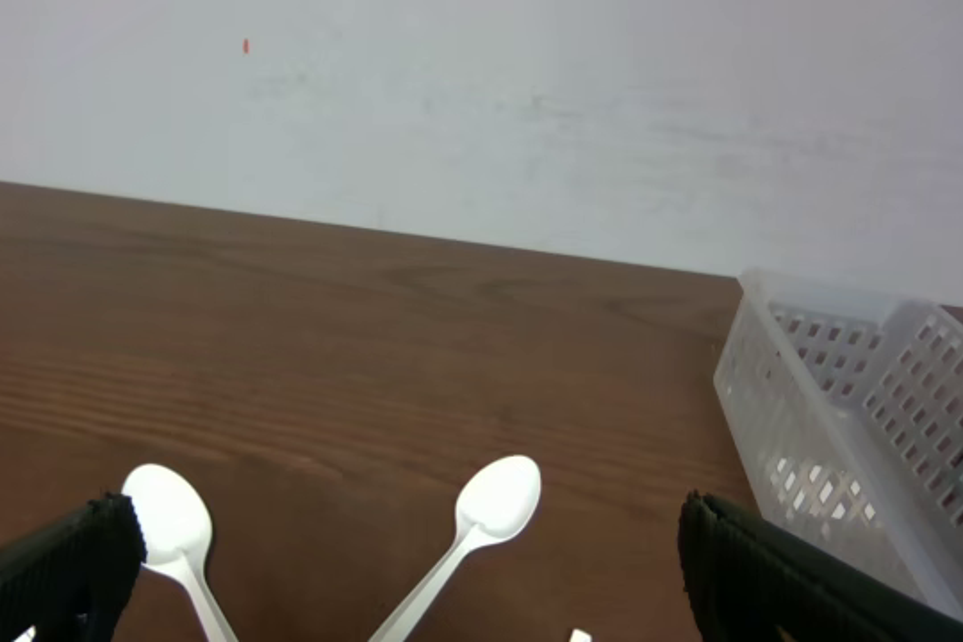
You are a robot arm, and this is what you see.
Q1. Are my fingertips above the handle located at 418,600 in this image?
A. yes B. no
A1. A. yes

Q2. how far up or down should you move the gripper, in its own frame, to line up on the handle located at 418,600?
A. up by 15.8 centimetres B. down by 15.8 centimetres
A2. B. down by 15.8 centimetres

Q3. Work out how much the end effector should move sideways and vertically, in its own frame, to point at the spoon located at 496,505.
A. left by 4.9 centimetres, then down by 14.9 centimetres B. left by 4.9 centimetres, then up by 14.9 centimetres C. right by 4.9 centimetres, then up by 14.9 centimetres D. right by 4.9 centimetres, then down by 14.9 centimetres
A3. D. right by 4.9 centimetres, then down by 14.9 centimetres

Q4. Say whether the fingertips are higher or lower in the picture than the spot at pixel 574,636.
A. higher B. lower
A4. A. higher

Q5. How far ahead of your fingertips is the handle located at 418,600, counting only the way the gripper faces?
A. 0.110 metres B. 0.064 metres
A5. A. 0.110 metres

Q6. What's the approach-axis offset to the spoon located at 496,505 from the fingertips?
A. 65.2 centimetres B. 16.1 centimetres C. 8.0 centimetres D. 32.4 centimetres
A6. B. 16.1 centimetres

